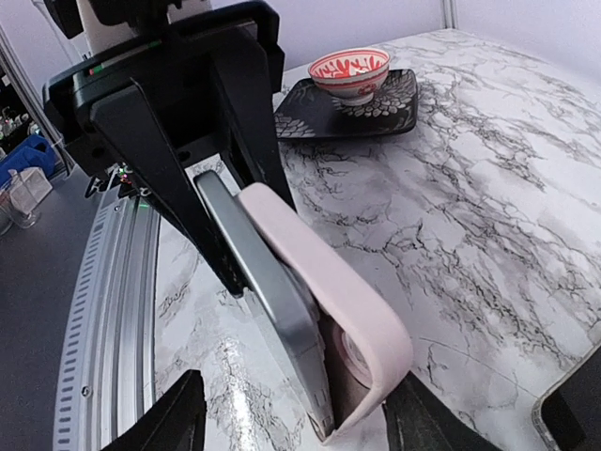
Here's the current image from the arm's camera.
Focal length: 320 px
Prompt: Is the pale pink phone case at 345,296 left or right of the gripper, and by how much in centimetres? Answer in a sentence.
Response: My estimate is 1.0 cm right.

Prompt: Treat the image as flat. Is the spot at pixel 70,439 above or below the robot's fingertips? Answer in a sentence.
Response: The spot at pixel 70,439 appears below the robot's fingertips in the image.

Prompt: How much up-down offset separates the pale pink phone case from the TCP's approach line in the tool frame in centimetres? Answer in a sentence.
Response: That's 4.4 cm up, gripper frame.

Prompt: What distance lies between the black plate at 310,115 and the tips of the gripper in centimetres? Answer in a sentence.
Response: The black plate at 310,115 is 40.0 cm away.

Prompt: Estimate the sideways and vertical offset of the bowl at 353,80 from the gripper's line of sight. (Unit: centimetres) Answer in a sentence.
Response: The move is 7.5 cm right and 8.5 cm up.

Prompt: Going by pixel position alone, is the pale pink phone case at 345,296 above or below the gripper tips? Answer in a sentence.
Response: In the photo, the pale pink phone case at 345,296 is above the gripper tips.

